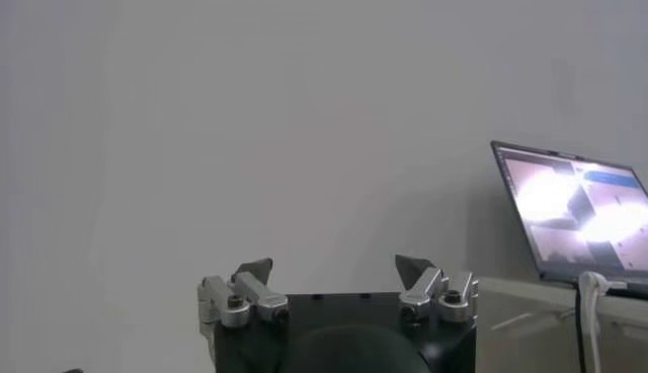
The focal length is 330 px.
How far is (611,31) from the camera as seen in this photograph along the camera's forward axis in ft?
2.675

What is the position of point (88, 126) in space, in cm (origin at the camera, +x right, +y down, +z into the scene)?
(-36.0, -10.0, 50.1)

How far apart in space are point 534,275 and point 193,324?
2.089 ft

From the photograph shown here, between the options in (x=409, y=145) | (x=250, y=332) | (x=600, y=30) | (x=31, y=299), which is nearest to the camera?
(x=250, y=332)

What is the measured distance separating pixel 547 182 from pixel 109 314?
754 millimetres

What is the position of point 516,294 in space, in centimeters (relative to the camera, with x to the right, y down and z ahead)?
(26.5, 14.1, 46.0)

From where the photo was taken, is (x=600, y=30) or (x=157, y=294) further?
(x=600, y=30)

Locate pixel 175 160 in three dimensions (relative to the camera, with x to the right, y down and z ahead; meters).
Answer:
(-0.238, -0.050, 0.526)

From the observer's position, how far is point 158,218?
51.1 cm

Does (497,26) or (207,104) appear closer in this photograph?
(207,104)

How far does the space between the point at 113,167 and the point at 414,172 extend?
19.82 inches

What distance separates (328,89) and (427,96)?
0.665 ft

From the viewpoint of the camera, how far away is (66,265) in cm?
47.6

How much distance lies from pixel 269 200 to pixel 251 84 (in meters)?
0.199

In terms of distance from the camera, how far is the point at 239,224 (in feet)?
1.764

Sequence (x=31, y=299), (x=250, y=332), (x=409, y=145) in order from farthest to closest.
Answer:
(x=409, y=145) → (x=31, y=299) → (x=250, y=332)

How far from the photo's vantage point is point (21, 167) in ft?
1.559

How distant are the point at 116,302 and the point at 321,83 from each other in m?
0.478

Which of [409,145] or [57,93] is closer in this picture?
[57,93]

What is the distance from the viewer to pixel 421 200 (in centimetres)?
62.2

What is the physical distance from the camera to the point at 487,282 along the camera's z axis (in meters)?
0.519

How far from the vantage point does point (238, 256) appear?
532mm

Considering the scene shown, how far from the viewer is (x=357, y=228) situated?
584 millimetres
